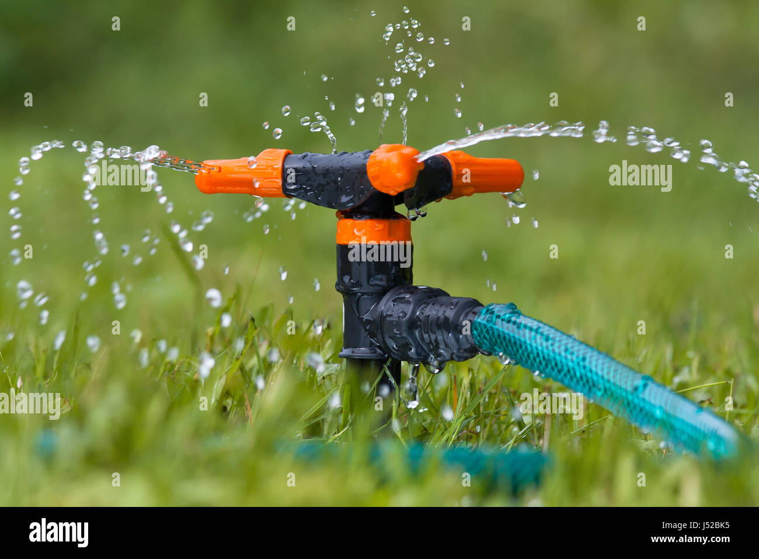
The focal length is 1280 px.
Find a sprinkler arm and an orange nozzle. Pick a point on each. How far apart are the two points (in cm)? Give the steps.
Sprinkler arm: pixel (361, 176), depth ≈ 51.5 cm
Orange nozzle: pixel (245, 175), depth ≈ 54.3 cm
Offset in the image plane ≈ 5.0 cm
Depth offset = 54.3 - 51.5 = 2.8 cm
Straight-line distance = sqrt(offset in the image plane^2 + depth offset^2) = sqrt(5.0^2 + 2.8^2) = 5.7 cm
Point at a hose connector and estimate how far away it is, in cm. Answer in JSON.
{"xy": [425, 326], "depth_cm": 50.1}
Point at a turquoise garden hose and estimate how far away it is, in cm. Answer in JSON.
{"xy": [604, 381], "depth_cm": 45.3}
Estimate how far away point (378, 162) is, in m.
0.51
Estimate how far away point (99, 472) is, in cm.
43.5
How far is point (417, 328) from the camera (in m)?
0.50
